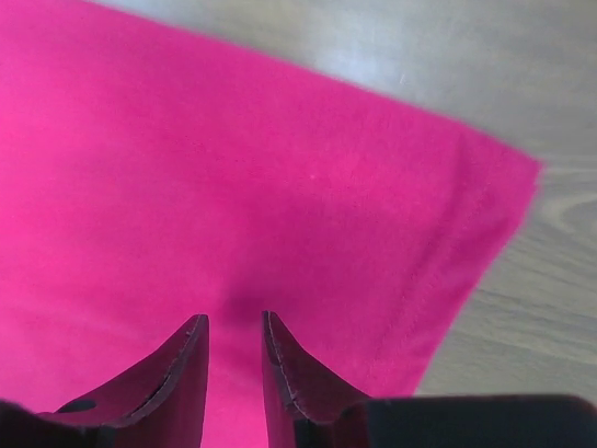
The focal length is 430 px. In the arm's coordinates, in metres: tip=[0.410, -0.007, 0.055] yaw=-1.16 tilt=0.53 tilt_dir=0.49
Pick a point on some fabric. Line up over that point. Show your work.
Fabric: pixel (113, 175)
Where the gripper would land: (238, 291)
Gap right in the picture ≈ -0.045 m
Gap up in the picture ≈ 0.046 m
Picture right, in the arm's axes = (cos(yaw), sin(yaw)) = (cos(-1.16), sin(-1.16)) = (0.399, -0.917)
Picture up, in the arm's axes = (-sin(yaw), cos(yaw)) = (0.917, 0.399)
Move = gap right × picture right + gap up × picture up = -0.045 × (0.399, -0.917) + 0.046 × (0.917, 0.399) = (0.024, 0.060) m
Goal = tip + move = (0.410, -0.007) + (0.024, 0.060) = (0.434, 0.053) m
Length of the move = √(0.024² + 0.060²) = 0.065 m
Lined up before the move (within 0.02 m)? 0.065 ≥ 0.02, so no
